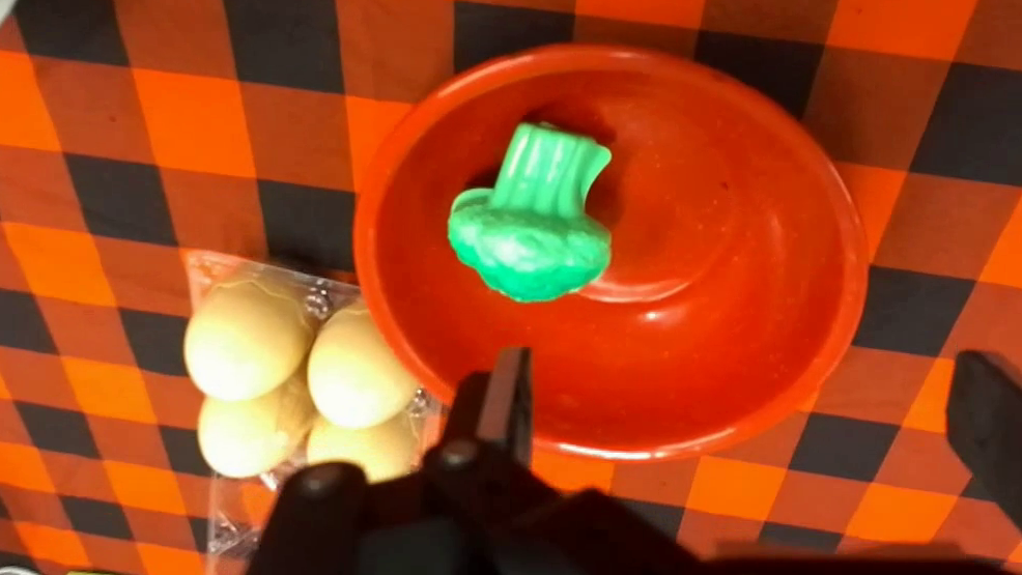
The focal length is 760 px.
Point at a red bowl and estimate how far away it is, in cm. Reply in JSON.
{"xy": [759, 373], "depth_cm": 26.9}
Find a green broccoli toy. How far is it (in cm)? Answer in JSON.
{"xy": [531, 228], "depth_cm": 24.2}
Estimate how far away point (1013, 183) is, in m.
0.26
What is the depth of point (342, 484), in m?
0.10
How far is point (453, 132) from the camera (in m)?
0.24
